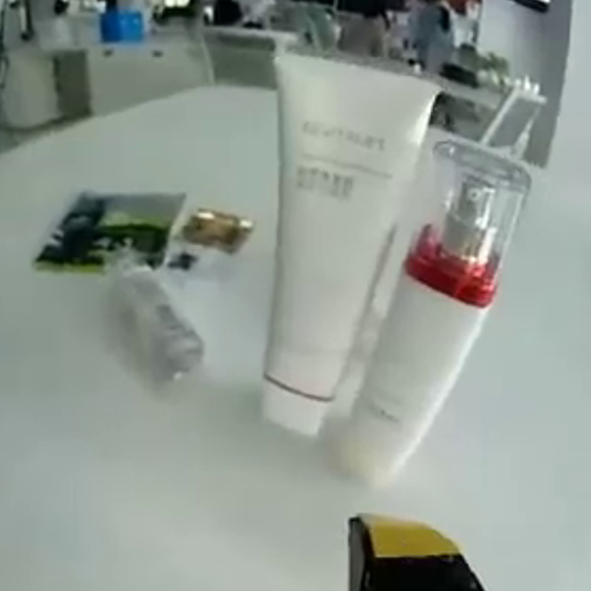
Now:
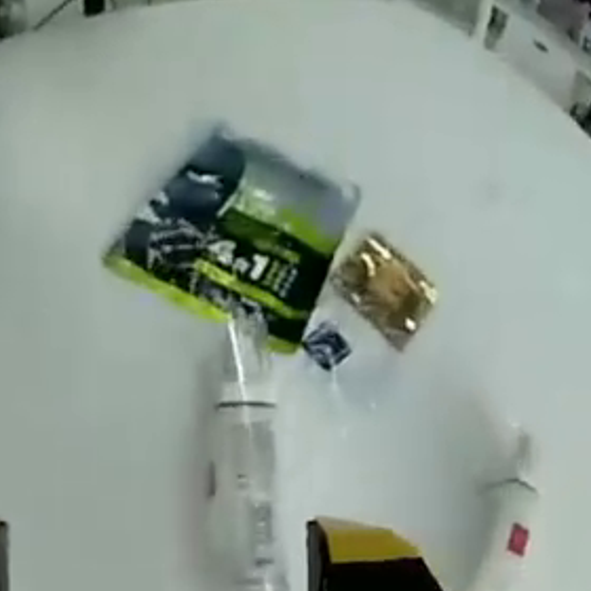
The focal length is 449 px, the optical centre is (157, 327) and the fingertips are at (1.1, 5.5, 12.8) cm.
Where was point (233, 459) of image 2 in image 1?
[138, 294]
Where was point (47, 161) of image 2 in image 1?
out of view
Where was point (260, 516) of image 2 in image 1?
[163, 310]
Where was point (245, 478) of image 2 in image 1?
[150, 299]
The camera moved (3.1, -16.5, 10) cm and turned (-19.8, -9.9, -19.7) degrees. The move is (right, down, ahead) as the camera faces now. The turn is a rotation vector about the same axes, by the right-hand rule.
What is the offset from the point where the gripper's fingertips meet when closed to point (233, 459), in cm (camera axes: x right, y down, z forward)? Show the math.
Same point in image 1: (138, 294)
Lens distortion: small
With the camera's turn undone = (138, 294) rotated by (19.8, 9.9, 19.7) degrees = (259, 138)
Shift in y = 138 - 459 = -321 px
Pixels from centre = 138 - 327 = -189 px
Depth = (focal length * move down - pixels from centre * move ahead) / shift = (449 * (-16.5) - (-189) * 10) / (-321) = (-7408.5 - (-1890)) / (-321) = -5518.5 / (-321) = 17.2 cm
Right of the camera: about 3.0 cm
Down from the camera: about 5.2 cm
Offset = (right, down, depth) - fingertips = (3.0, 5.2, 17.2) - (1.1, 5.5, 12.8) = (1.9, -0.3, 4.4) cm
Is that point where the fingertips would close? no
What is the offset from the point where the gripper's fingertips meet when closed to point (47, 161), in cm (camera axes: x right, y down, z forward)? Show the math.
Same point in image 1: out of view, so can't triangulate
Depth by eye: about 28.9 cm
Right of the camera: about -7.6 cm
Down from the camera: about -11.5 cm
Offset = (right, down, depth) - fingertips = (-7.6, -11.5, 28.9) - (1.1, 5.5, 12.8) = (-8.7, -17.0, 16.1) cm
Is that point where the fingertips would close? no
